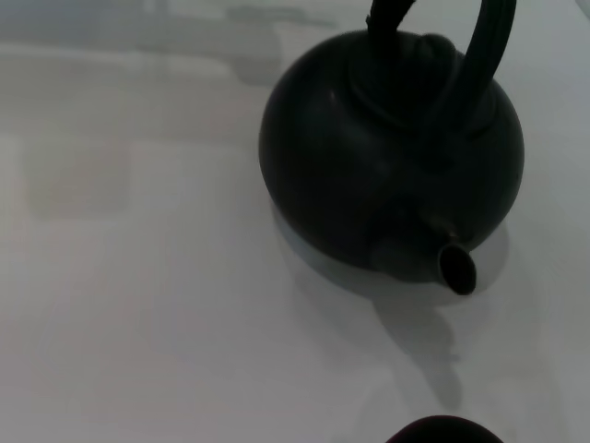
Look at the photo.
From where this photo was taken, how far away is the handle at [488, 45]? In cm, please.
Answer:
The distance from the camera to the handle at [488, 45] is 20.8 cm.
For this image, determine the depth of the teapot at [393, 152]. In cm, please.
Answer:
The distance between the lens and the teapot at [393, 152] is 23.7 cm.
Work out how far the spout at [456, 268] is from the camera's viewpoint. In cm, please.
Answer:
The camera depth at the spout at [456, 268] is 20.0 cm.
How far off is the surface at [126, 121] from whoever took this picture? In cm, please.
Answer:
The surface at [126, 121] appears at a camera distance of 33.3 cm.
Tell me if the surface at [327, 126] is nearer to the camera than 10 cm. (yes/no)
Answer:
no
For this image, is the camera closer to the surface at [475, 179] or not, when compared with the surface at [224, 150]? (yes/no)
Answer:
yes
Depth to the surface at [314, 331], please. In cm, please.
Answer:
In camera coordinates, the surface at [314, 331] has a depth of 27.0 cm.
